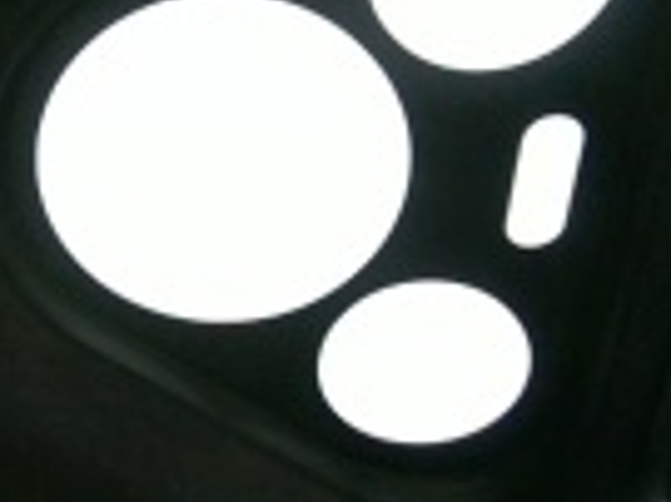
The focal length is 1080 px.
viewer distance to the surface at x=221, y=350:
7 centimetres
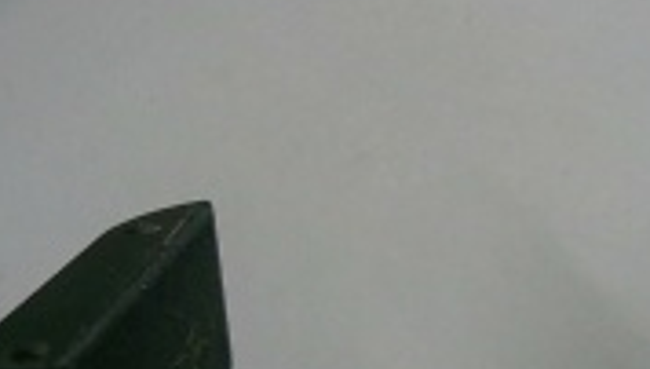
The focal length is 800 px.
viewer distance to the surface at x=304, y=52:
24 centimetres
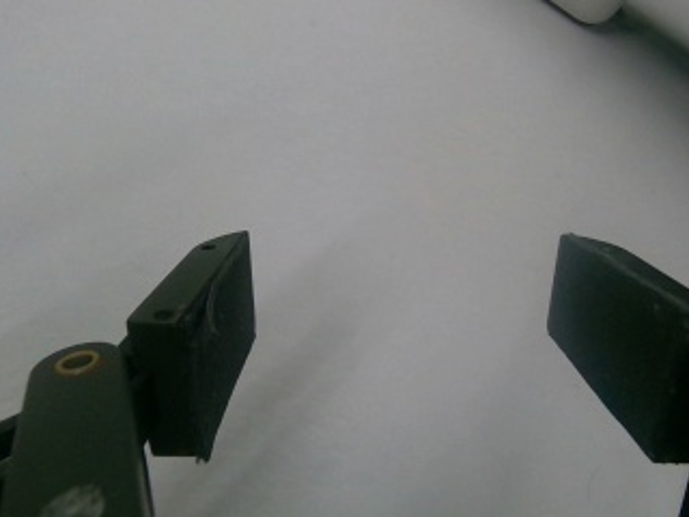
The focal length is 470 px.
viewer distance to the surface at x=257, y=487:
13 centimetres
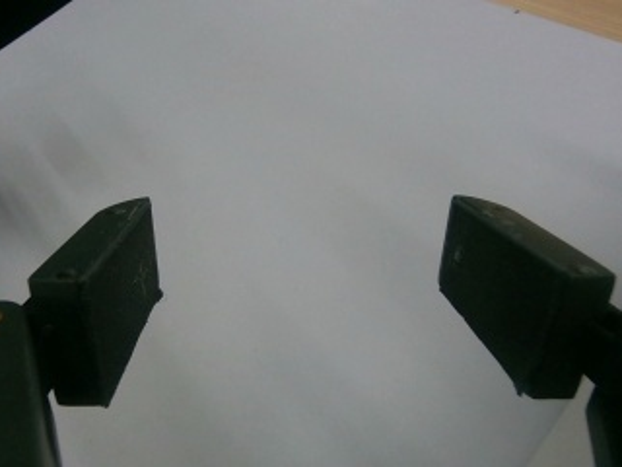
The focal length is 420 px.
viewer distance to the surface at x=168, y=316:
24 centimetres
